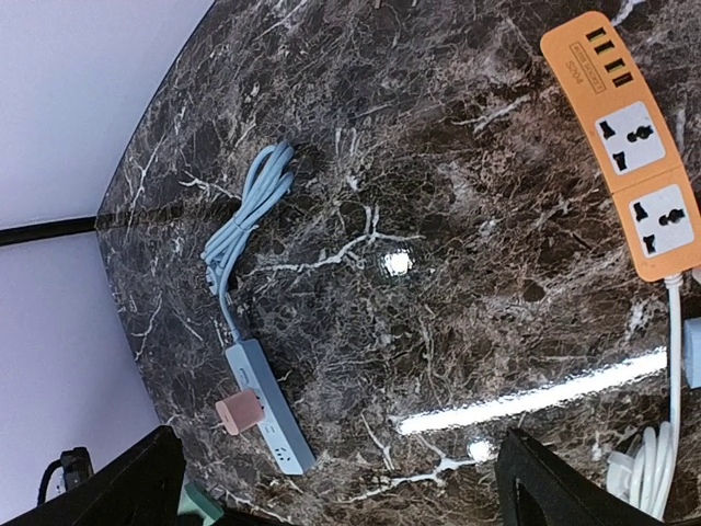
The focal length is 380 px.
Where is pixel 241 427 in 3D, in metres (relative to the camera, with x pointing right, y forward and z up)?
(-0.110, 0.382, -0.182)

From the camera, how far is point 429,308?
290 mm

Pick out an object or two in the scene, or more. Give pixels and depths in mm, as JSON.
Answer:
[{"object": "orange power strip", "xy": [635, 164], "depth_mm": 159}]

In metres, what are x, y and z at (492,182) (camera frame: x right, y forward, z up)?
(0.106, 0.243, 0.057)

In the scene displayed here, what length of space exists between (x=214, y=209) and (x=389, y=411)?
12.18 inches

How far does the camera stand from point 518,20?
20.4 cm

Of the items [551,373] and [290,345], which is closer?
[551,373]

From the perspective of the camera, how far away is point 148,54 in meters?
0.455

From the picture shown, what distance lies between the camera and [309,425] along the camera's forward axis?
406 mm

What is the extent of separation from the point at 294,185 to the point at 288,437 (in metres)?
0.279

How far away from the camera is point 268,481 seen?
1.617ft

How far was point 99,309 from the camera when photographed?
77.5 cm

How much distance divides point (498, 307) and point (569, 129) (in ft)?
0.440

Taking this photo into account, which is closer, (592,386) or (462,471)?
(592,386)

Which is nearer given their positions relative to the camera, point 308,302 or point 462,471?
point 462,471

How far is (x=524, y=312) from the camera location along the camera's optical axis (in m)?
0.244

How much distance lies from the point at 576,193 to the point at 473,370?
0.154 m

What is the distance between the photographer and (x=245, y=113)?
38.2 cm
